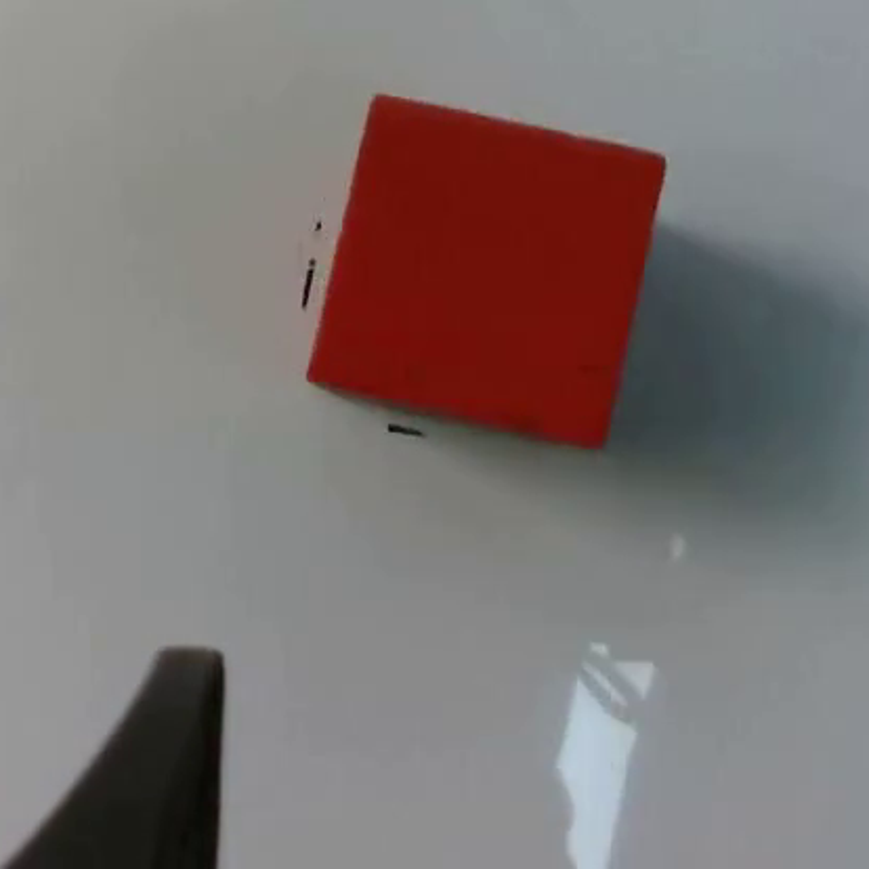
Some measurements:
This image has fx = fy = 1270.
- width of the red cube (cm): 5
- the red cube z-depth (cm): 20
